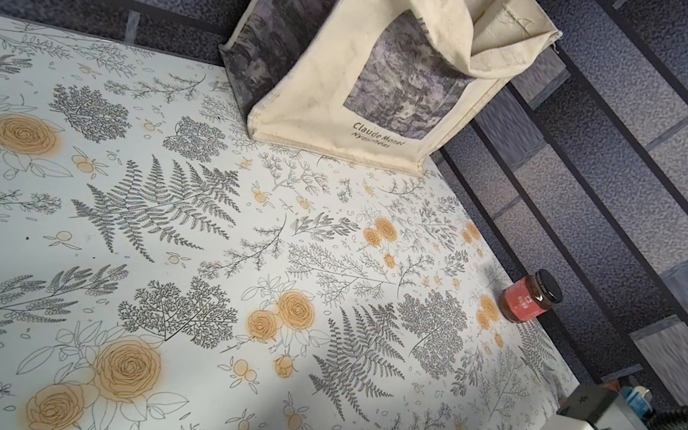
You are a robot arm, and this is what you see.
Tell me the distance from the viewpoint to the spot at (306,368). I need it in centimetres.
That's 32.7 cm.
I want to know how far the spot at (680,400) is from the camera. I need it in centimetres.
About 56.8 cm.
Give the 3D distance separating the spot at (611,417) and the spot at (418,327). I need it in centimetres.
It comes to 28.2 cm.
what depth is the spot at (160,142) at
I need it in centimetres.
About 38.7 cm.
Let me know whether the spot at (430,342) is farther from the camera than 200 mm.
yes
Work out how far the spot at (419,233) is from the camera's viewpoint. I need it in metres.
Its depth is about 0.585 m.
